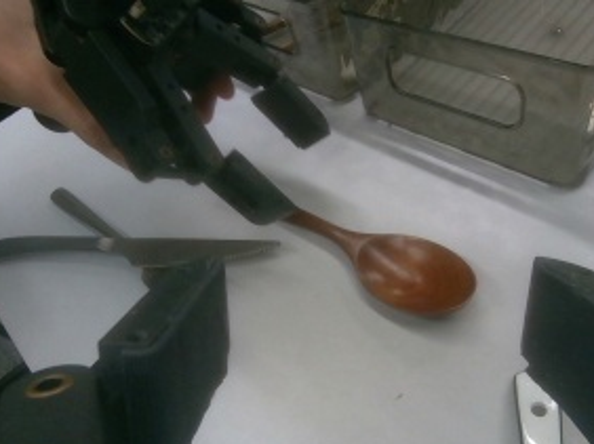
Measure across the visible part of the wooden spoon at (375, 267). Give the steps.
True size ≈ 3.1 cm
Opposite edges: (368, 289), (387, 233)
Size in the image = √((387 − 368)² + (289 − 233)²) = 59 px
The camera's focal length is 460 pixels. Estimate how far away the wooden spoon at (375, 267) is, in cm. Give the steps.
Distance from the camera = focal length × true size / size in the image = 460 × 3.1 / 59 = 24.2 cm
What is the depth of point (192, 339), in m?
0.080
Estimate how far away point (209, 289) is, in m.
0.088
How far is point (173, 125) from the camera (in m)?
0.185
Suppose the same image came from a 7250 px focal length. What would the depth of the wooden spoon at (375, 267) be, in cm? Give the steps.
Distance from the camera = focal length × true size / size in the image = 7250 × 3.1 / 59 = 380.9 cm
